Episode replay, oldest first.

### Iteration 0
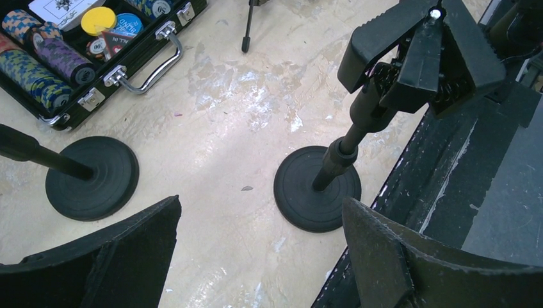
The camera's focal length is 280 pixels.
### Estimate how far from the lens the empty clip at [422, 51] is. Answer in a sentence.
The empty clip at [422, 51] has a depth from the camera of 9.5 cm.

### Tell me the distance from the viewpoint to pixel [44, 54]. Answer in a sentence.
Seen from the camera, pixel [44, 54] lies at a depth of 35.9 cm.


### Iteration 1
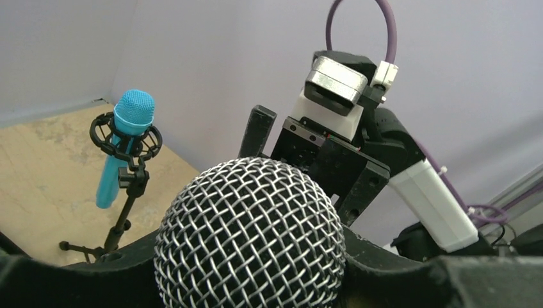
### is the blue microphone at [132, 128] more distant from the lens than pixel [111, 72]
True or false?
false

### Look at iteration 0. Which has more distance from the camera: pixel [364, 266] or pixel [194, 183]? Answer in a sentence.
Ranking pixel [194, 183] and pixel [364, 266] by depth, the farther comes out as pixel [194, 183].


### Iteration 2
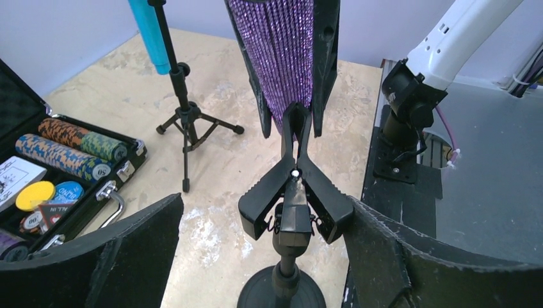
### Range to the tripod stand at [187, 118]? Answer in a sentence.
From the lens, the tripod stand at [187, 118] is about 43.6 cm away.


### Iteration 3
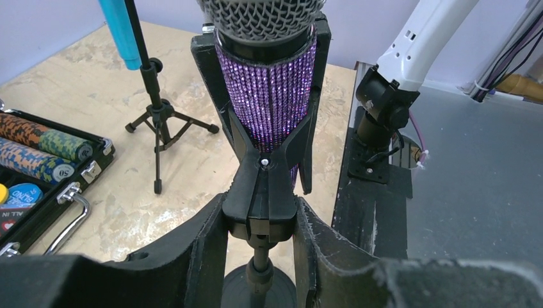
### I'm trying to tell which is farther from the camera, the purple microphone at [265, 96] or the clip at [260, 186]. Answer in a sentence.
Comparing the clip at [260, 186] and the purple microphone at [265, 96], the more distant object is the purple microphone.

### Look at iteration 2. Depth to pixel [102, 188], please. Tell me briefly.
Pixel [102, 188] is at a depth of 40.7 cm.

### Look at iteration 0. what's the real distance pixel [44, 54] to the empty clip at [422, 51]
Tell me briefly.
Straight-line distance, pixel [44, 54] to the empty clip at [422, 51]: 45.4 cm.

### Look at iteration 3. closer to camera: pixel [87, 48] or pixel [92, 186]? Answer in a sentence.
Measured from the camera, the closer of pixel [87, 48] and pixel [92, 186] is pixel [92, 186].

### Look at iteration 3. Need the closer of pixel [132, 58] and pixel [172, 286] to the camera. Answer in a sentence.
For pixel [132, 58] versus pixel [172, 286], closer to the camera is pixel [172, 286].

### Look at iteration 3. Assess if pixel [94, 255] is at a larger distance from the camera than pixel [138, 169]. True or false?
false

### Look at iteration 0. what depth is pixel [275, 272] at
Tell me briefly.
Pixel [275, 272] lies at roughly 32.1 cm from the camera.

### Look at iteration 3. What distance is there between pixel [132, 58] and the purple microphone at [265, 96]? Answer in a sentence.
A straight line from pixel [132, 58] to the purple microphone at [265, 96] would be 35.7 cm long.

